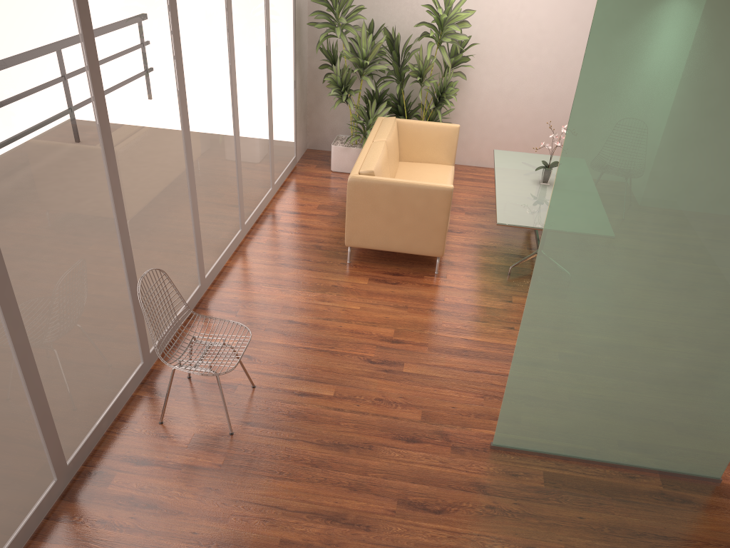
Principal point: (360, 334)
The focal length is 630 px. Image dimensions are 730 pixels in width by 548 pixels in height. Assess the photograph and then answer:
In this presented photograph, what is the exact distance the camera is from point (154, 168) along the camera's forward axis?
3896 millimetres

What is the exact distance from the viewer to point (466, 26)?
21.1 ft

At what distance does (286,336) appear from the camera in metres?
4.62

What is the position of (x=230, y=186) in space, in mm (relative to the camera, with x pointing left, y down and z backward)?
(1096, -1255, -5319)

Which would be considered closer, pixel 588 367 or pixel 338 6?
pixel 588 367

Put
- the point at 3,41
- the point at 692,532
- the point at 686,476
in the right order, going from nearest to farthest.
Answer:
the point at 3,41
the point at 692,532
the point at 686,476

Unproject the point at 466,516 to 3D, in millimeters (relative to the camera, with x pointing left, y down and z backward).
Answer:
(-565, 968, -3355)

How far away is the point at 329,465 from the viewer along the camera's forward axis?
3605 millimetres

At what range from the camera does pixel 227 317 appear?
4.78 m

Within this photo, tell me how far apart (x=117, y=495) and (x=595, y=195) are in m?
2.83

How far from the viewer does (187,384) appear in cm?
413

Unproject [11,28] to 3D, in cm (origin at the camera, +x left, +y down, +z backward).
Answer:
(139, -122, -251)

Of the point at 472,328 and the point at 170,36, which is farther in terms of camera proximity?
the point at 472,328

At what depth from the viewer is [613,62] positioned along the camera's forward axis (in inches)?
99.4

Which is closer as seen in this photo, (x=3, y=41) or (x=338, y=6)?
(x=3, y=41)

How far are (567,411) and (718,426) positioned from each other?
2.62ft

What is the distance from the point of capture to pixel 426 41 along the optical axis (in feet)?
23.3

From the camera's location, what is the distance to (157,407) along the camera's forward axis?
393cm

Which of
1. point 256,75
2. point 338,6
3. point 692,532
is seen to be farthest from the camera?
point 338,6

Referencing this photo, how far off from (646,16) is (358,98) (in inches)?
203

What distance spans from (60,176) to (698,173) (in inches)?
113

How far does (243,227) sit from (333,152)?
2.00 m

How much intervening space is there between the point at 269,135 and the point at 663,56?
4393mm
